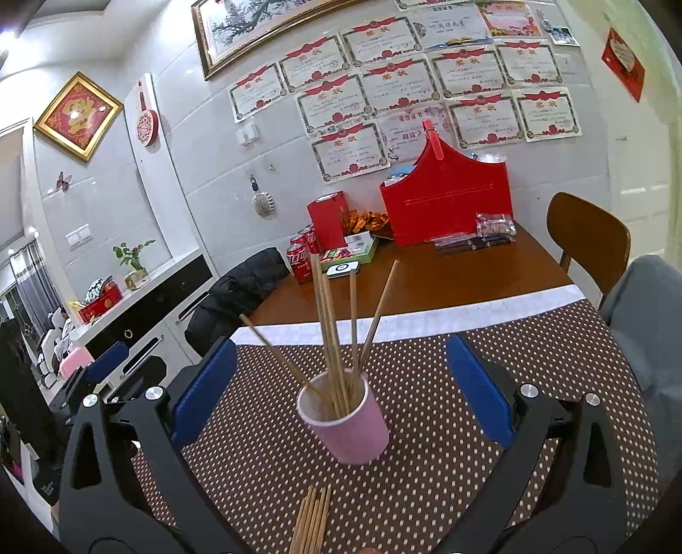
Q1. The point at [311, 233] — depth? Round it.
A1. 95 centimetres

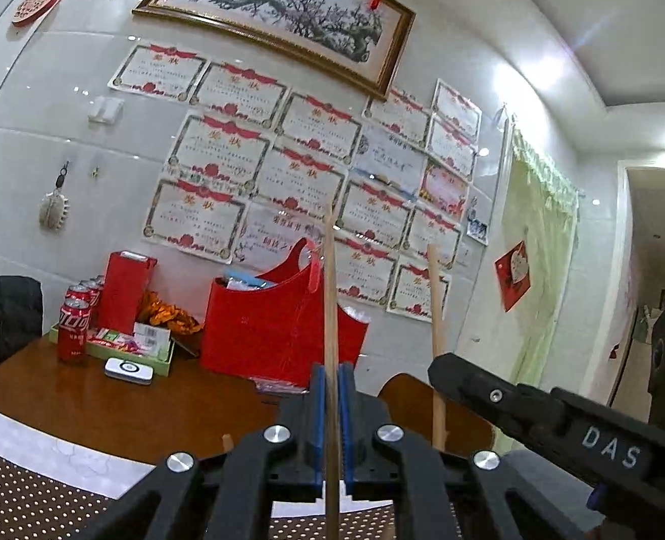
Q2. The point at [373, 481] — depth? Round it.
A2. 6 centimetres

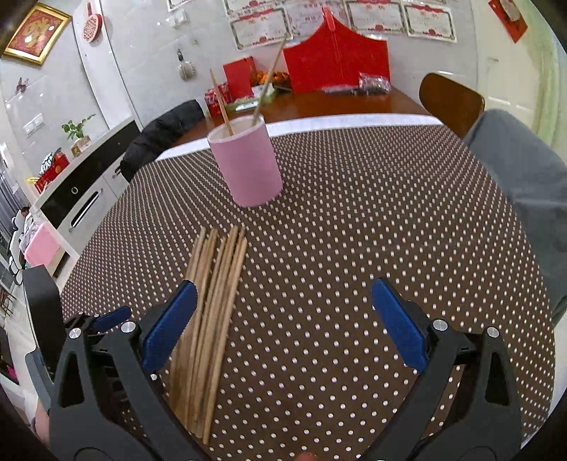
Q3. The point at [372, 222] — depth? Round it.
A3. 24 centimetres

